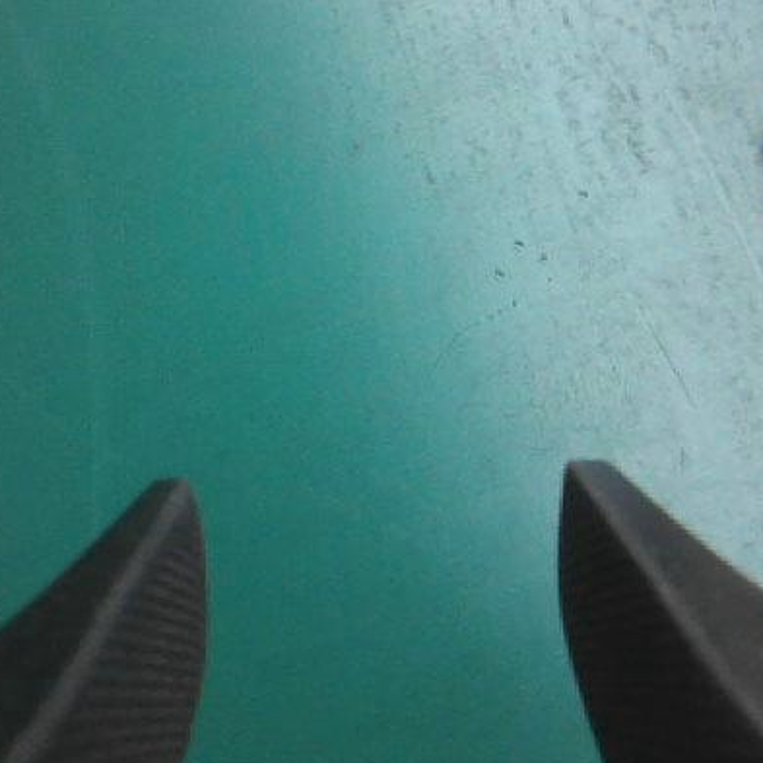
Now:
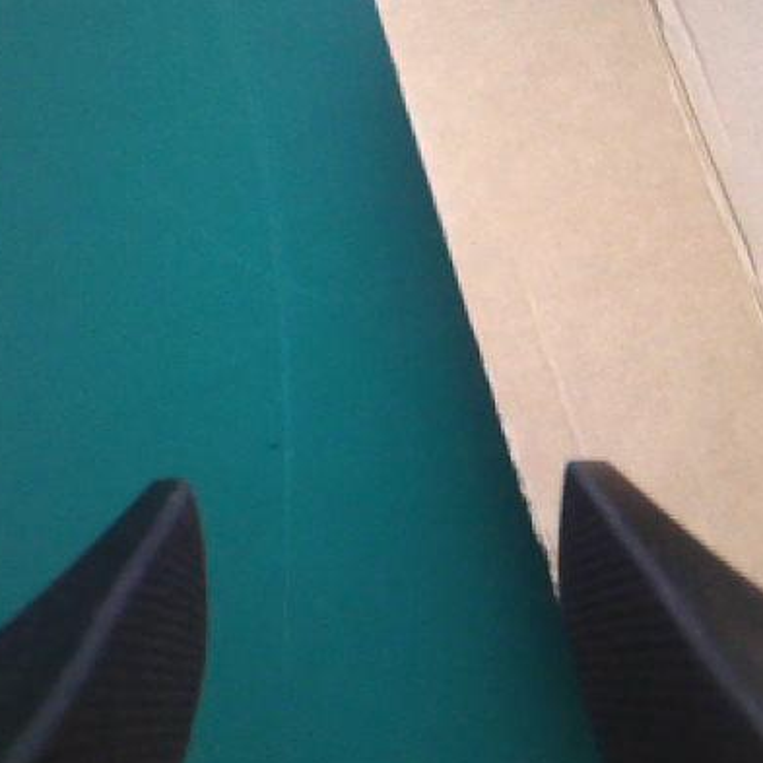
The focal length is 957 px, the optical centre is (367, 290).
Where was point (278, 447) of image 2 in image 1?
hidden
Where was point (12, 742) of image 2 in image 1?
on the gripper
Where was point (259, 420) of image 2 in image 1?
hidden
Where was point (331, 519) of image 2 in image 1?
hidden
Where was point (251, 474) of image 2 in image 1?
hidden
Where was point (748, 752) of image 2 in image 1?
on the gripper
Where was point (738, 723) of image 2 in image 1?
on the gripper
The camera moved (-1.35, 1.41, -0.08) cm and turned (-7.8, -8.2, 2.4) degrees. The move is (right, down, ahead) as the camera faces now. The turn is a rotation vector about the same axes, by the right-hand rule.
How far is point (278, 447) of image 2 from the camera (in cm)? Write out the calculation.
In image 1: hidden, so can't triangulate
Depth ≈ 37.4 cm
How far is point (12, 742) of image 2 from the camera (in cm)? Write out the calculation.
In image 1: it moves with the camera, so can't triangulate
Depth ≈ 6.7 cm
